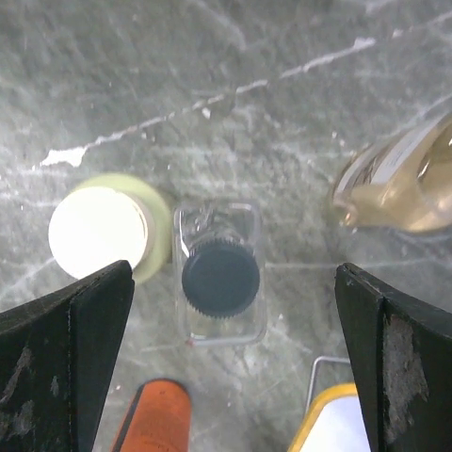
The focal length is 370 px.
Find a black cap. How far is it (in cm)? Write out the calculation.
Pixel: (220, 272)
Endpoints: (182, 278), (259, 278)
Apparent size = 259 - 182 = 77 px
True size ~ 3.4 cm
Depth = focal length * true size / apparent size = 370 * 3.4 / 77 = 16.3 cm
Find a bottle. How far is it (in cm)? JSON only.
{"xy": [217, 249], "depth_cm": 16.4}
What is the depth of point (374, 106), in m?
0.355
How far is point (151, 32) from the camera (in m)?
0.332
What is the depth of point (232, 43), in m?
0.340
